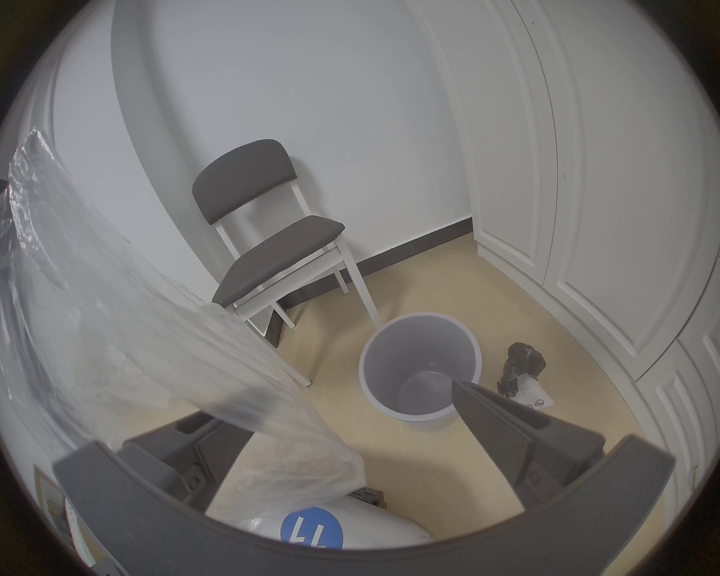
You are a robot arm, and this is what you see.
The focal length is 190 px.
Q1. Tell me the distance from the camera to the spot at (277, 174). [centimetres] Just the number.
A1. 61.6

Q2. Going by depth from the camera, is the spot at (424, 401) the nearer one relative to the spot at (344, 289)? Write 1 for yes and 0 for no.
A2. 1

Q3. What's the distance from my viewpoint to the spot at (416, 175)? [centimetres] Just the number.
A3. 80.6

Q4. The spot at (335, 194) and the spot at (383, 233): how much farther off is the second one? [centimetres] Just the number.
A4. 13.8

